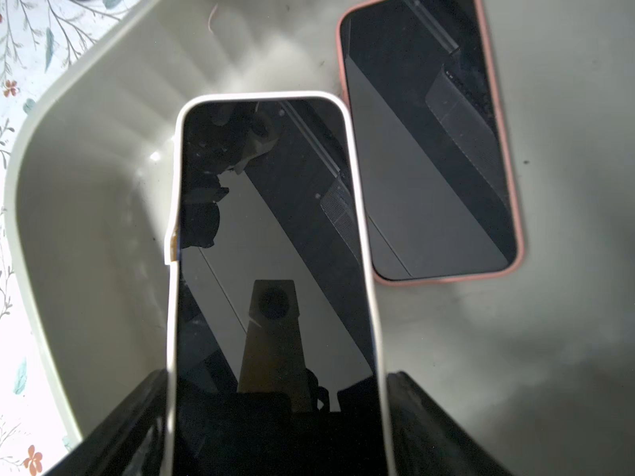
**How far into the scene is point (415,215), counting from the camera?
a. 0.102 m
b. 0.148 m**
b.

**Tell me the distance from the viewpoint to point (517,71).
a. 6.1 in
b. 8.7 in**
a.

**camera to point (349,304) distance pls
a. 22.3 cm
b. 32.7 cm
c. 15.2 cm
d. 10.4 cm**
d.

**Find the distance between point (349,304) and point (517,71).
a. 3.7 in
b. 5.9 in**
b.

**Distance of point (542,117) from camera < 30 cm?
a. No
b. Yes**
b.

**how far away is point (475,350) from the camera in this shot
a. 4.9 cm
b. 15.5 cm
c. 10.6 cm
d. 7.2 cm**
b.

